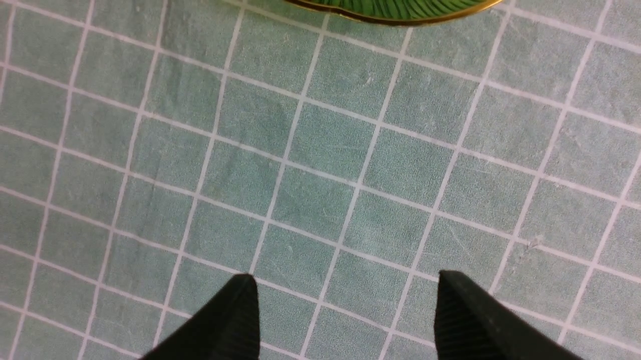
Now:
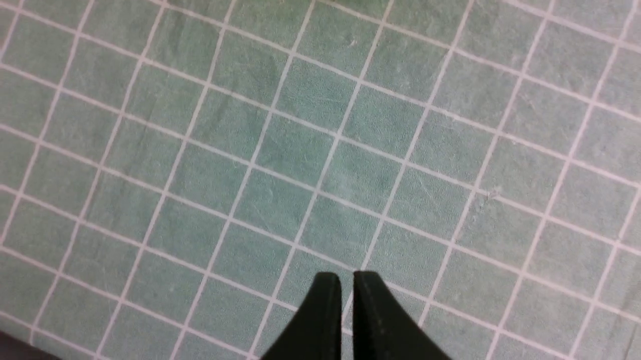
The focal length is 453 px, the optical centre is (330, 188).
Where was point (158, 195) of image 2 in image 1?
[174, 255]
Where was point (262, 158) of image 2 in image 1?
[278, 213]
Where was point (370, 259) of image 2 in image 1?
[400, 316]
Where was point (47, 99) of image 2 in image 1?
[49, 160]
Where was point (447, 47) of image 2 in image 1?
[478, 79]
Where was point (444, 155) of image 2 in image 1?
[477, 201]
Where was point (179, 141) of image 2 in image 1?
[190, 198]
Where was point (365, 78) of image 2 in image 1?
[385, 120]
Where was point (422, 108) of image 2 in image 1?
[451, 151]
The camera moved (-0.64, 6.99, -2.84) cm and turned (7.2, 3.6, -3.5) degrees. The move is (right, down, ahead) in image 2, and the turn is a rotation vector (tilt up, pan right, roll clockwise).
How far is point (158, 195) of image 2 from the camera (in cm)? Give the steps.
Same point in image 1: (174, 255)
Lens distortion: small
Without the rotation = (174, 255) rotated by (-7.2, -3.6, 3.5) degrees = (131, 306)
Parallax in y = 306 - 195 = 111 px
Pixels from centre = 306 - 188 = 118 px
Depth = (focal length * move down - pixels from centre * move ahead) / parallax = (453 * 6.99 - 118 * (-2.84)) / 111 = (3166.47 - (-335.12)) / 111 = 3501.59 / 111 = 31.5 cm
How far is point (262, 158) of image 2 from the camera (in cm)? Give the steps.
Same point in image 1: (278, 213)
Lens distortion: small
Without the rotation = (278, 213) rotated by (-7.2, -3.6, 3.5) degrees = (245, 267)
Parallax in y = 267 - 158 = 109 px
Pixels from centre = 267 - 188 = 79 px
Depth = (focal length * move down - pixels from centre * move ahead) / parallax = (453 * 6.99 - 79 * (-2.84)) / 109 = (3166.47 - (-224.36)) / 109 = 3390.83 / 109 = 31.1 cm
